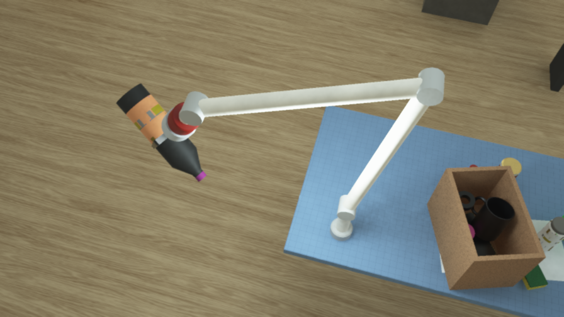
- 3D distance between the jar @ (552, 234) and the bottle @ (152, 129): 4.0 ft.
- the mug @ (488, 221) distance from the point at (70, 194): 6.9 ft.
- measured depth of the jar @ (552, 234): 5.1 ft.
